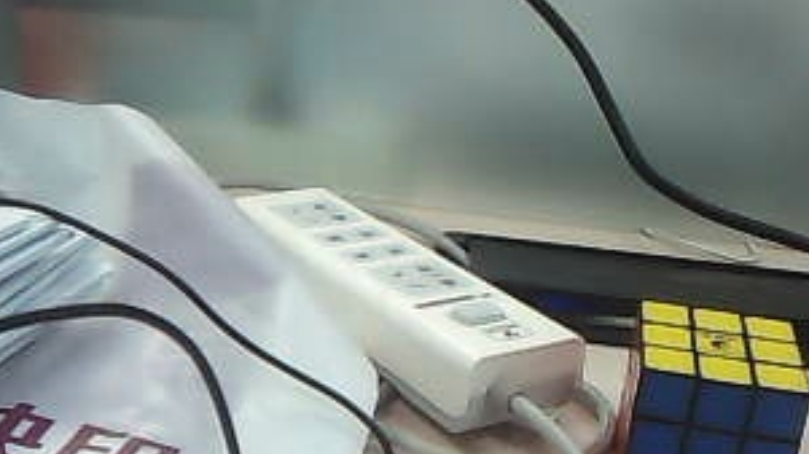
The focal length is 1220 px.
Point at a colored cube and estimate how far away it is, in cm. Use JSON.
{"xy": [716, 417], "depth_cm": 41.7}
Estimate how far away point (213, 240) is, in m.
0.468
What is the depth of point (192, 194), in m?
0.485
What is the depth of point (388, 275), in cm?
50.5
